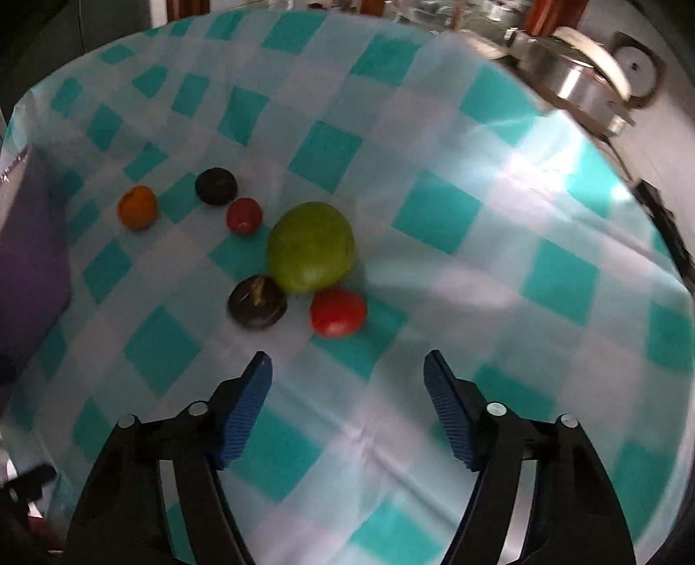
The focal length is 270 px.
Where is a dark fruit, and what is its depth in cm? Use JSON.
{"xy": [257, 303], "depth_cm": 16.9}
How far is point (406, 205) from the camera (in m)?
0.195
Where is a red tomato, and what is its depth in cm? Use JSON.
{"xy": [338, 312], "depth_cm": 16.8}
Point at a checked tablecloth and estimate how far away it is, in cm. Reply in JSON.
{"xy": [435, 217], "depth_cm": 18.9}
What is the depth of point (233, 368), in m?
0.165
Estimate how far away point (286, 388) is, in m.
0.166
